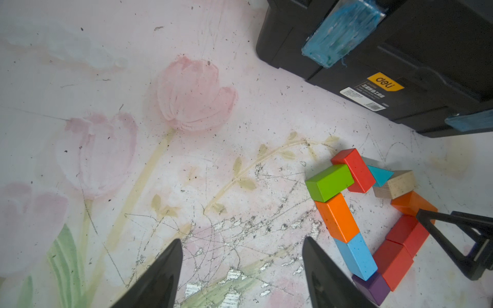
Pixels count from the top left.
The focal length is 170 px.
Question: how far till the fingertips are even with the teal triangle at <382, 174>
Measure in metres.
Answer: 0.165 metres.

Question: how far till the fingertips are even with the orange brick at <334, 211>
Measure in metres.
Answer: 0.120 metres.

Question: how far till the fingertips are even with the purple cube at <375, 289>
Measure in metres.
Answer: 0.071 metres.

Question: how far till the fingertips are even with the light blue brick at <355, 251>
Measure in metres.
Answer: 0.095 metres.

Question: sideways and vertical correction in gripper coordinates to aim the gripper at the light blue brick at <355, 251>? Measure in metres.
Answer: 0.159 metres to the right, 0.143 metres down.

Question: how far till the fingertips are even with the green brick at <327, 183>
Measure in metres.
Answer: 0.139 metres.

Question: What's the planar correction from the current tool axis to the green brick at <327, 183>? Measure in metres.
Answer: 0.121 metres to the right, 0.064 metres down.

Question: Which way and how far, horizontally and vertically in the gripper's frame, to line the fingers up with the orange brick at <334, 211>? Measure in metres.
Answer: 0.129 metres to the right, 0.094 metres down.

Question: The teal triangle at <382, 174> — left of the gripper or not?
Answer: No.

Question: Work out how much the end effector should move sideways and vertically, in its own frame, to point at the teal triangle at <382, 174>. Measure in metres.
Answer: 0.221 metres to the right, 0.068 metres down.

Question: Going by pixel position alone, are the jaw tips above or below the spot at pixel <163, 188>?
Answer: Below.

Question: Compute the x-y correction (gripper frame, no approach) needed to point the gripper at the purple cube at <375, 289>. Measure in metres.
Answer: 0.186 metres to the right, 0.185 metres down.

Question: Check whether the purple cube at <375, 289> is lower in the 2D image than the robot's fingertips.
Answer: Yes.

